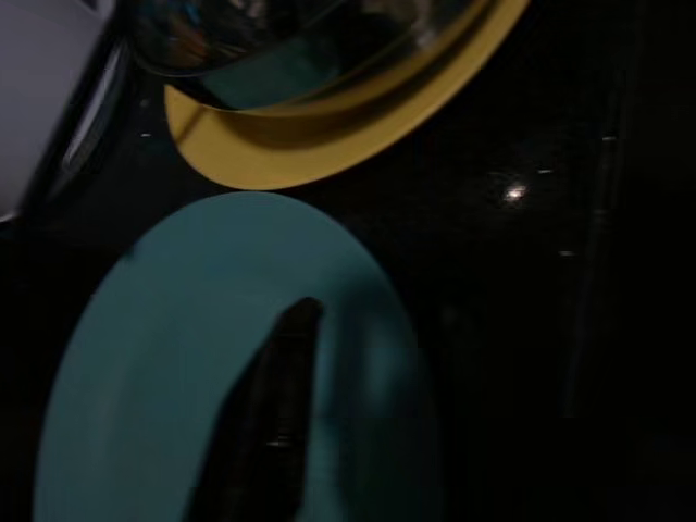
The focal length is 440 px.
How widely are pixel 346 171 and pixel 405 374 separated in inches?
3.76

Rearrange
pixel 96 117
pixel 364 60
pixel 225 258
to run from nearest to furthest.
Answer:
pixel 364 60 → pixel 225 258 → pixel 96 117

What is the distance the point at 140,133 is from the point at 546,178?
0.252 meters

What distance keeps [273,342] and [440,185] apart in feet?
0.298

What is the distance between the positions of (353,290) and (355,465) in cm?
5.2

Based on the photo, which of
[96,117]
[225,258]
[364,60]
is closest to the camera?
[364,60]

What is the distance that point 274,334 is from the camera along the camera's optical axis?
10.8 cm

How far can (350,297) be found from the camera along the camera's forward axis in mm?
131

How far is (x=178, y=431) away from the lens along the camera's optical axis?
0.632 feet

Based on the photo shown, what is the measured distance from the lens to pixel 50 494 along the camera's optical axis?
19.0 centimetres

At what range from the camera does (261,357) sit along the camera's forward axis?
0.308 ft

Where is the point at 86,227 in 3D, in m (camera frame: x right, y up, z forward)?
(-0.176, 0.021, 0.287)

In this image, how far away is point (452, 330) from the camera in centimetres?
14.4

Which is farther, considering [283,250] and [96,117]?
[96,117]

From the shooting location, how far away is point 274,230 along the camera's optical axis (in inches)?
6.49

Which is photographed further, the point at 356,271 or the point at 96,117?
the point at 96,117

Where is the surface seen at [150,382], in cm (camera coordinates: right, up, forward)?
(-9.6, -5.9, 20.7)

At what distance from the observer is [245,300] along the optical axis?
7.06 inches

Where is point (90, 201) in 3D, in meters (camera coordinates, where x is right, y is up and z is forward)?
(-0.177, 0.039, 0.294)

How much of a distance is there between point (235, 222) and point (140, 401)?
0.103m

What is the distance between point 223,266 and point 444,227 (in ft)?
0.317

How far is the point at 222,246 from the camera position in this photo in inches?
7.44

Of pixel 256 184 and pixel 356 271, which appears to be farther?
pixel 256 184
